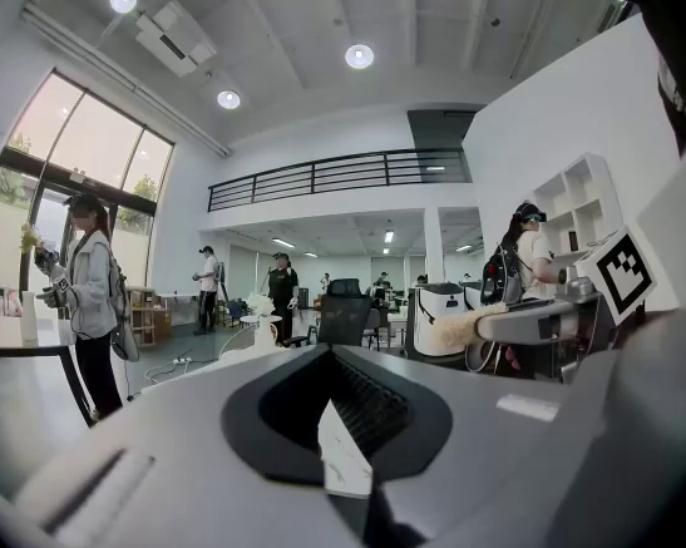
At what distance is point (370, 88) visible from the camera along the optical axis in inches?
117.86

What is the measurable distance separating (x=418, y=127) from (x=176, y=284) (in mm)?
6657

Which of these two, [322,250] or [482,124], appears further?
[322,250]

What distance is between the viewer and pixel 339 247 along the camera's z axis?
5885 millimetres

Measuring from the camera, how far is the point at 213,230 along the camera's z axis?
3.940 m

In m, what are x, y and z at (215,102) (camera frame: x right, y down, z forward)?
(-3.030, -4.107, 2.836)

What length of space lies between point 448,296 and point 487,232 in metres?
1.492

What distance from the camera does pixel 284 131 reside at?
3760 mm

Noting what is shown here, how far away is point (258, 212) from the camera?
11.780 feet

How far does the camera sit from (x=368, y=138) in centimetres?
339.5

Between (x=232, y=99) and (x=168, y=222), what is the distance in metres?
3.037

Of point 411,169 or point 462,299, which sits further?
point 411,169

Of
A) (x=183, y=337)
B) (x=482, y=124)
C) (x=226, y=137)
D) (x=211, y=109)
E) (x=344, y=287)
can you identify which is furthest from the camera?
(x=226, y=137)

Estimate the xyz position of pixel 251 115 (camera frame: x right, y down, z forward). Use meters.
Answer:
(-2.325, -4.087, 3.562)

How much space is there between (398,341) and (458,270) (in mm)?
3552

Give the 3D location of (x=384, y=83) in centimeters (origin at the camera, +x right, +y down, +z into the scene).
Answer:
(100.4, -403.4, 286.4)

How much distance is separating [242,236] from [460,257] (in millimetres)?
6913

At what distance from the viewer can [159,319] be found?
238.7cm

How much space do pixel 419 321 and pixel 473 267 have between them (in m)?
4.456

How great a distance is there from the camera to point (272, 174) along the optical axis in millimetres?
3753

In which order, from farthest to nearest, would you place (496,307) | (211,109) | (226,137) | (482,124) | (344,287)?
(226,137) → (211,109) → (482,124) → (344,287) → (496,307)

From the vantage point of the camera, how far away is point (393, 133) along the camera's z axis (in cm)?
331.0

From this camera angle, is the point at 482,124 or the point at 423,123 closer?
the point at 482,124
